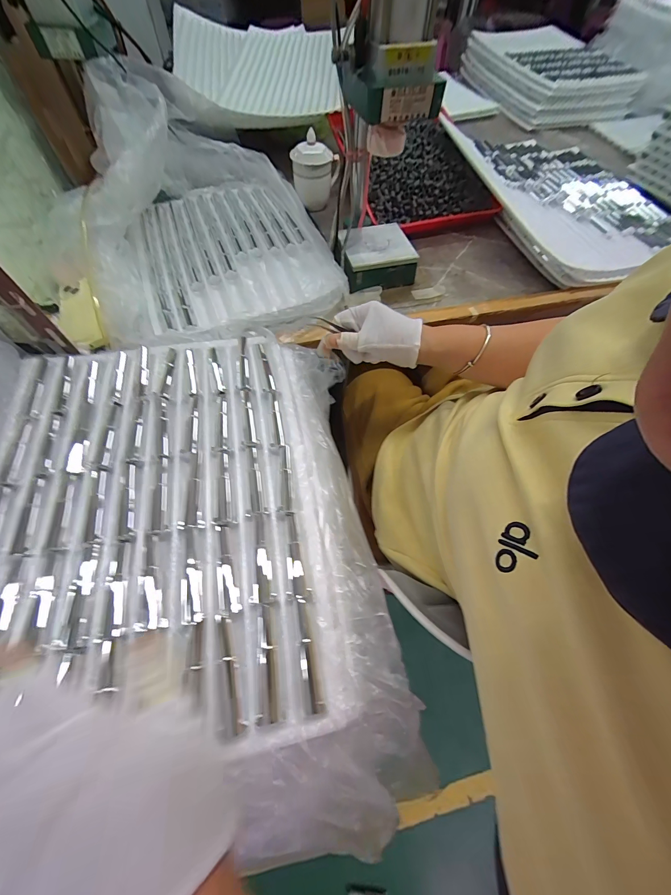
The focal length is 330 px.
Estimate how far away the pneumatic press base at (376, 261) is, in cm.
60.4
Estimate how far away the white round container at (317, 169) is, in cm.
70.3
